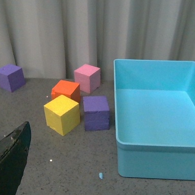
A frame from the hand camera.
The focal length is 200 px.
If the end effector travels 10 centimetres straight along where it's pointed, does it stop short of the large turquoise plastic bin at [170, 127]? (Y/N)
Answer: Y
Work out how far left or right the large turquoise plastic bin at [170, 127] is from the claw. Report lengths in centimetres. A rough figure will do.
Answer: 18 centimetres right, approximately.
